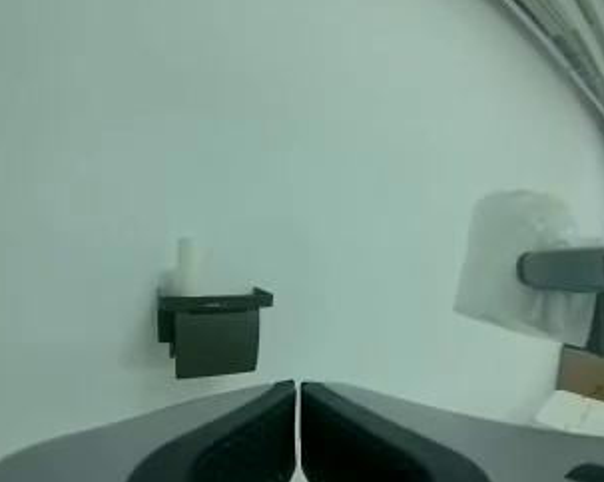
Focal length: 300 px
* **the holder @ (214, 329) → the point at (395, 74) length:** 82.9 cm.
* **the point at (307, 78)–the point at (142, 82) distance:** 36.7 cm.
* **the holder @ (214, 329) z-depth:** 44.7 cm.
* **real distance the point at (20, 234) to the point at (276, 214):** 46.6 cm.
